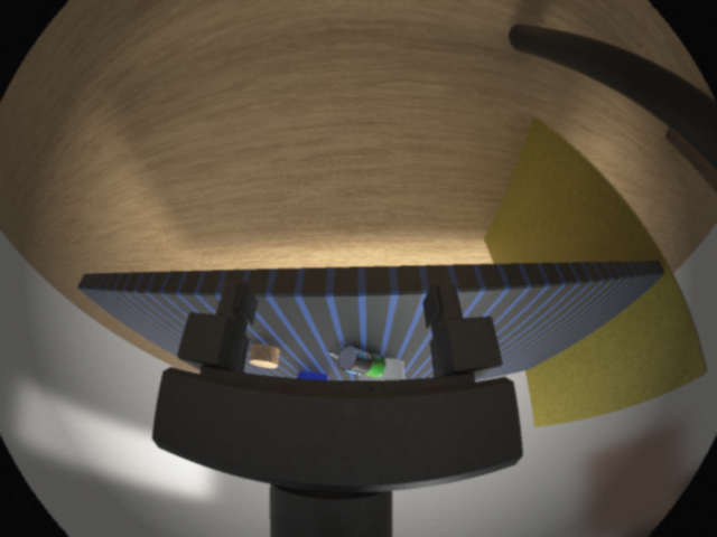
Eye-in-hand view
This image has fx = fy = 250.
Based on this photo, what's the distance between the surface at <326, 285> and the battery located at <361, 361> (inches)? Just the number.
5.2
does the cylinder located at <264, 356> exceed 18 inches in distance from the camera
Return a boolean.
false
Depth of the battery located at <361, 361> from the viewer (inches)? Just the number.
11.1
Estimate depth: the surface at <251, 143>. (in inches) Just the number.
25.5
